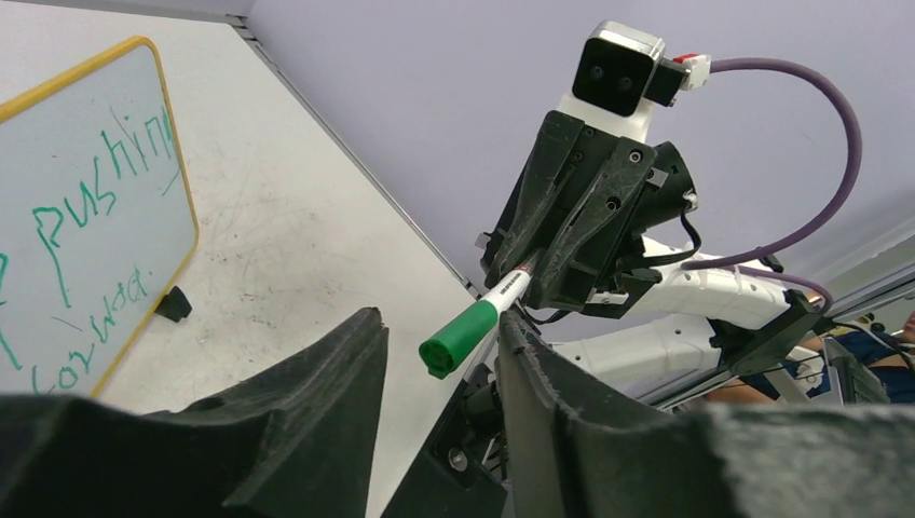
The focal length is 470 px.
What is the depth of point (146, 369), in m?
0.404
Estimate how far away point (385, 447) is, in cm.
52.8
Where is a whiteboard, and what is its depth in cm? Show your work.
Pixel: (99, 231)
Endpoints: (99, 55), (99, 387)
Size in the image = 387 − 55 = 332 px
Physical size ≈ 23.9 cm
Distance = focal length × physical size ÷ size in the image = 470 × 23.9 ÷ 332 = 33.8 cm
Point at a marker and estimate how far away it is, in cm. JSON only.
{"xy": [446, 350], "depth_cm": 12.8}
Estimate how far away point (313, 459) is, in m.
0.078
